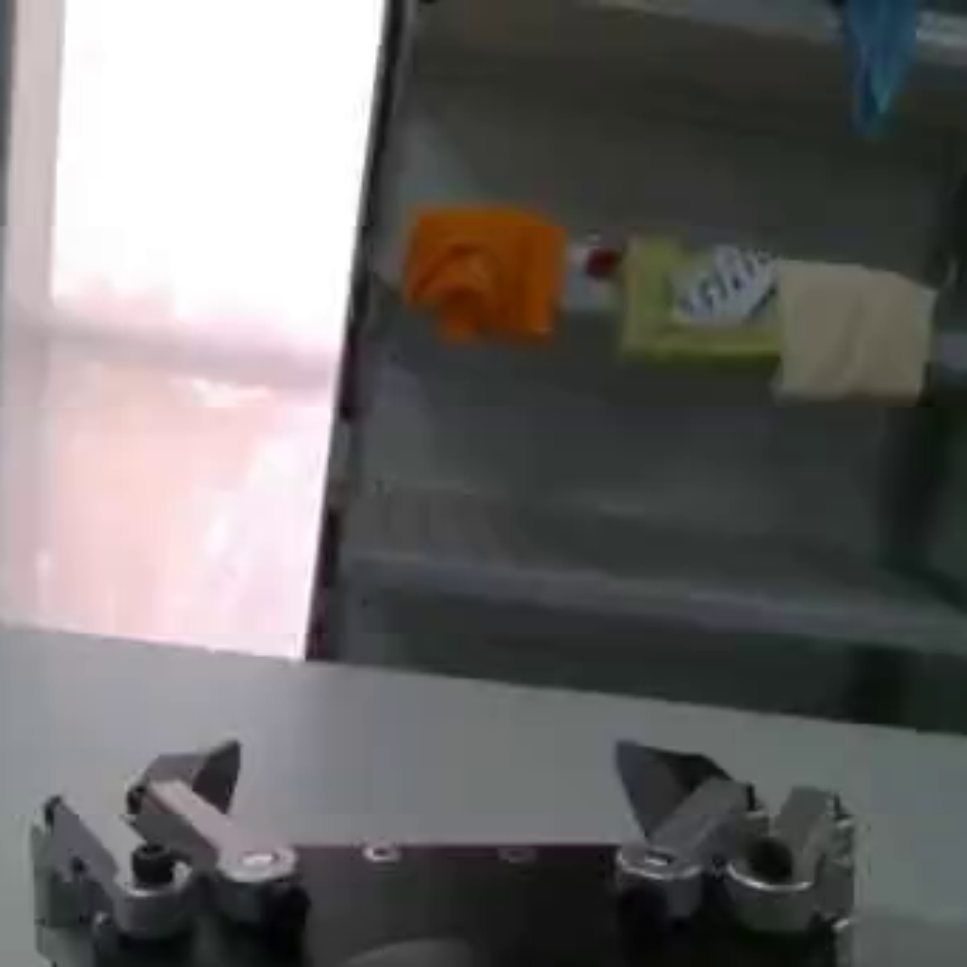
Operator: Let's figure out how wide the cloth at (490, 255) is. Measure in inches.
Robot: Approx. 7.2 in.
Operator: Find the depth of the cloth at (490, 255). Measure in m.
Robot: Approx. 1.080 m.
